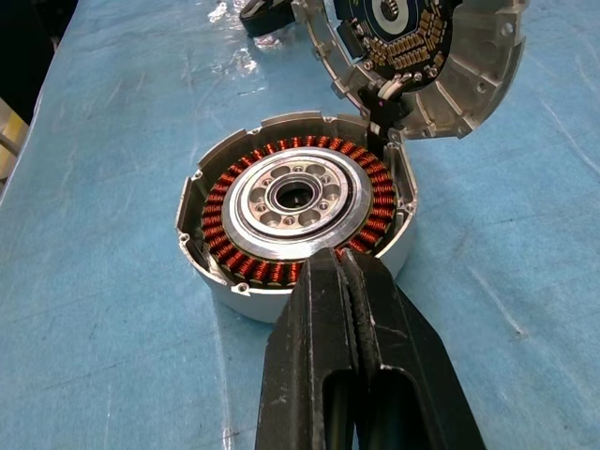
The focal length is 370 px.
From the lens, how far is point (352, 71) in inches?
6.00

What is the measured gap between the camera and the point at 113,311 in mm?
173

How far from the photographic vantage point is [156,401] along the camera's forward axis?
144 millimetres

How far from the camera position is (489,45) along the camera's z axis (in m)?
0.102

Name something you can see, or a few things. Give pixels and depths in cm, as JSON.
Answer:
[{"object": "copper-wound motor housing", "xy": [295, 211], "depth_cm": 14.6}]

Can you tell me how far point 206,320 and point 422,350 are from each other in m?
0.117

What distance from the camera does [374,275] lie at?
3.06 inches

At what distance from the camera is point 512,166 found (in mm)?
184

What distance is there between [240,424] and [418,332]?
0.306 feet

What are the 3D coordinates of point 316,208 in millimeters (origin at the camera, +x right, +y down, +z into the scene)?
(8, -6, 144)

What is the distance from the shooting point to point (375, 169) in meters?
0.155

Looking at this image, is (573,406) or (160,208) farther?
(160,208)

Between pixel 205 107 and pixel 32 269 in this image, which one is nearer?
pixel 32 269

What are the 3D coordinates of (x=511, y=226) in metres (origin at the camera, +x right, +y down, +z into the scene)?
(0.094, 0.001, 0.163)

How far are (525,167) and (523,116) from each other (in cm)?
4.2

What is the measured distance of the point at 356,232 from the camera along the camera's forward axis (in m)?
0.138

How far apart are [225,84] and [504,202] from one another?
0.210 m
